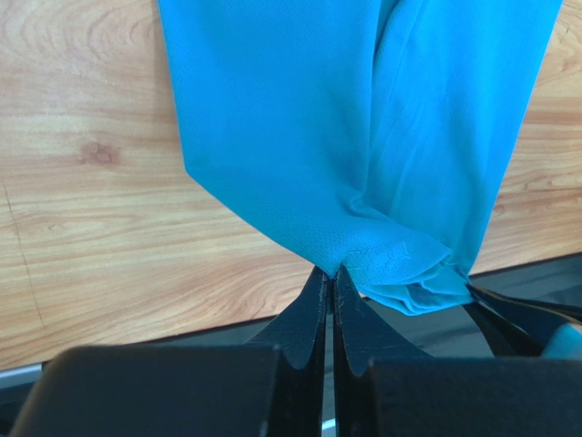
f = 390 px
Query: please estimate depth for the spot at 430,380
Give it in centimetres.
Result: 3.0 cm from the camera.
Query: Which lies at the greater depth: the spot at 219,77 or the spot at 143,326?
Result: The spot at 143,326 is more distant.
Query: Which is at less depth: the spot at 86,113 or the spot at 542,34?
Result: Pretty sure it's the spot at 86,113.
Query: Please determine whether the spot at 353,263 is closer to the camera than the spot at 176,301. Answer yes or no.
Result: yes
